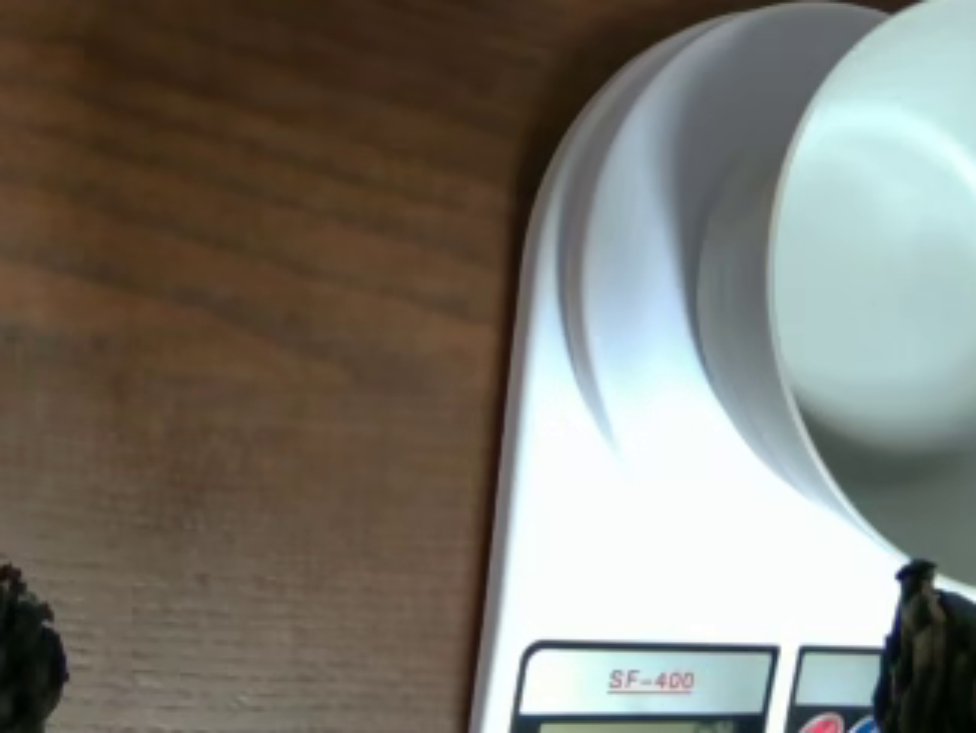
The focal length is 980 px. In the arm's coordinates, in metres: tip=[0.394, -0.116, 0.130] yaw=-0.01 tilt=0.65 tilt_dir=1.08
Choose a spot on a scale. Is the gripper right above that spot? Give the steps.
Scale: at (692, 596)
Spot straight below the gripper: (273, 509)
Offset right in the image ≈ 0.095 m
Offset up in the image ≈ -0.020 m
Image right, in the arm's axes = (cos(yaw), sin(yaw)) = (cos(-0.01), sin(-0.01)) = (1.000, -0.010)
Image up, in the arm's axes = (-sin(yaw), cos(yaw)) = (0.010, 1.000)
Move = offset right × image right + offset up × image up = 0.095 × (1.000, -0.010) + (-0.020) × (0.010, 1.000) = (0.095, -0.021) m
Target = tip + move = (0.394, -0.116) + (0.095, -0.021) = (0.489, -0.137) m
Length of the move = √(0.095² + (-0.021)²) = 0.097 m
Lined up (within 0.02 m)? 0.097 ≥ 0.02, so no
